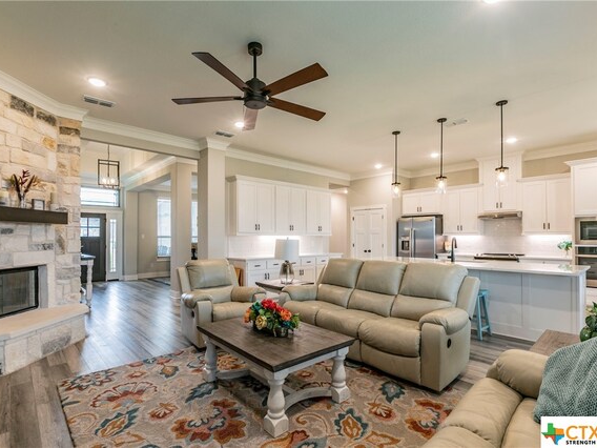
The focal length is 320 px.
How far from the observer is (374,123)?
463cm

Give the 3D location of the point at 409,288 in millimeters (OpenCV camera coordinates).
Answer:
(1202, 701, 3426)

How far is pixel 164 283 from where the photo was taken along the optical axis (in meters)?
8.45

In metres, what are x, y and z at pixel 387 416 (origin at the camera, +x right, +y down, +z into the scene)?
(0.65, 1.42, 2.33)

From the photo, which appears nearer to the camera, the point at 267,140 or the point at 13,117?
the point at 13,117

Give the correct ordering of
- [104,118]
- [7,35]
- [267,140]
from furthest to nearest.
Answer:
[267,140], [104,118], [7,35]

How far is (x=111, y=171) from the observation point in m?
8.73

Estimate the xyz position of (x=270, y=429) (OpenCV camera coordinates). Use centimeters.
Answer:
(-19, 139, 213)

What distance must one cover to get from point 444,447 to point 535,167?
6.69 m

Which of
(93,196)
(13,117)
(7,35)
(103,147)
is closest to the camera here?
(7,35)

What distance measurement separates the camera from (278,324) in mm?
2625

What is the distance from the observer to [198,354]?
3.52 m

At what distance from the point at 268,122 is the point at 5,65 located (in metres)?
2.86

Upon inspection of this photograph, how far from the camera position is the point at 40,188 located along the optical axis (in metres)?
3.80

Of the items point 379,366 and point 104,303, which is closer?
point 379,366

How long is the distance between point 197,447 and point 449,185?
23.4 feet

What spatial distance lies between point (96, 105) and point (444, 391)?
494 cm

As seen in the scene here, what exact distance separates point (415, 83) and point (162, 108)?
309cm

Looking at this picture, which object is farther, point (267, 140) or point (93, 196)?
point (93, 196)

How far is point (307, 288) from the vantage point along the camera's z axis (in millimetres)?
4114

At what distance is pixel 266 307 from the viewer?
8.85ft

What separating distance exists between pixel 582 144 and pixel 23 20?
7.79 m

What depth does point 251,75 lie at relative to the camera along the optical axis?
328cm
